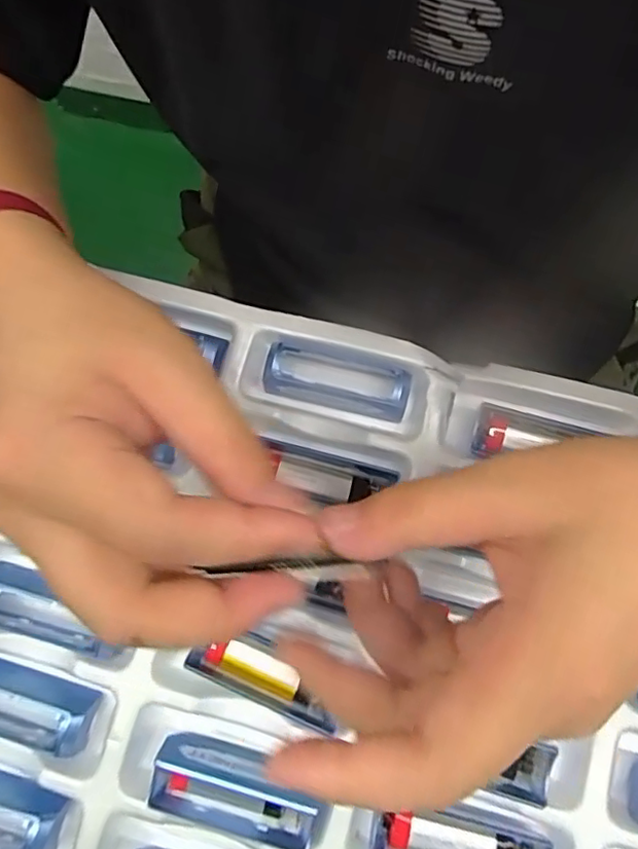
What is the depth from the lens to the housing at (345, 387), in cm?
32.3
